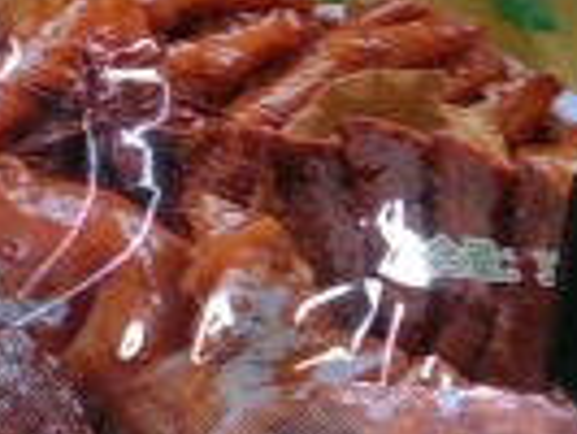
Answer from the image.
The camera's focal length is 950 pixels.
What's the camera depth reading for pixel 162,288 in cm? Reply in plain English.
The camera's distance to pixel 162,288 comes out to 14.5 centimeters.
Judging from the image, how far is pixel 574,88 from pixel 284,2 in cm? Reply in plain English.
As the crow flies, pixel 574,88 to pixel 284,2 is 5.9 centimeters.
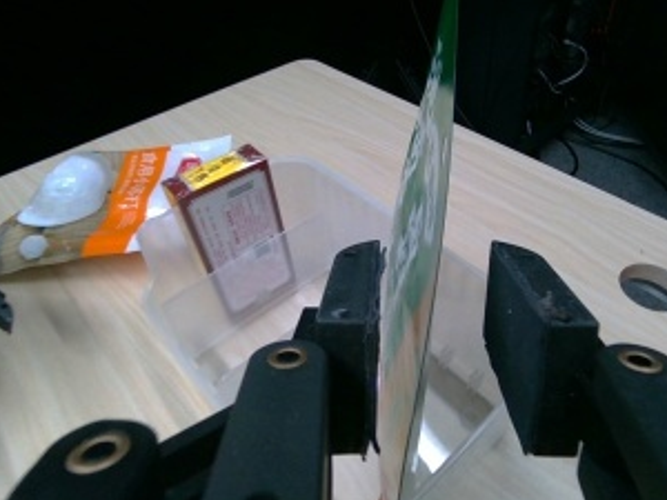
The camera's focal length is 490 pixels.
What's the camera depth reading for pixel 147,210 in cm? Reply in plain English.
The camera's distance to pixel 147,210 comes out to 43.2 centimeters.
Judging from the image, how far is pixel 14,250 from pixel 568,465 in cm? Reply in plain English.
As the crow flies, pixel 14,250 to pixel 568,465 is 44.4 centimeters.
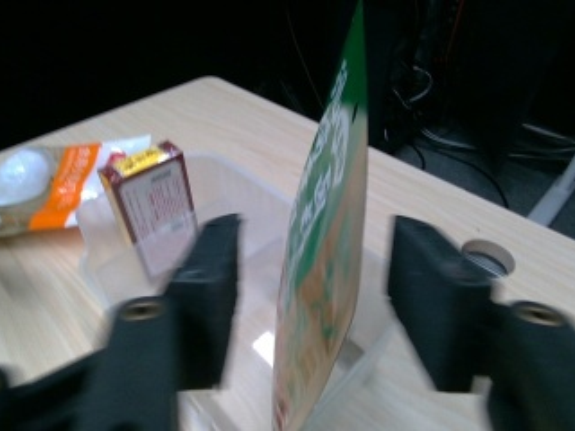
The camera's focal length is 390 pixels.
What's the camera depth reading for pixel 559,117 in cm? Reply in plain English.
The camera's distance to pixel 559,117 comes out to 189.4 centimeters.
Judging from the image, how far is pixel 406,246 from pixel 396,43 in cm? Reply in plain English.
As the crow flies, pixel 406,246 to pixel 396,43 is 144.5 centimeters.
